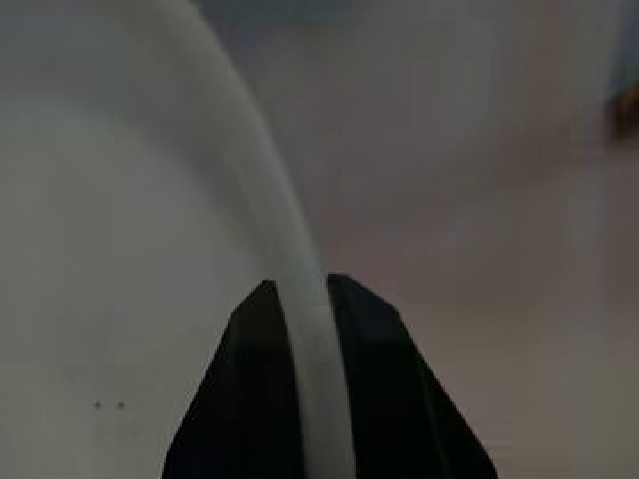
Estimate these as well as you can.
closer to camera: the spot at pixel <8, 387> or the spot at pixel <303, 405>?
the spot at pixel <303, 405>
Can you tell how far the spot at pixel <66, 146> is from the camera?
132 mm
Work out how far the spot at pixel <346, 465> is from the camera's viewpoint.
74 mm
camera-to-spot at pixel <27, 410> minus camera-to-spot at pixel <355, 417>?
63 mm
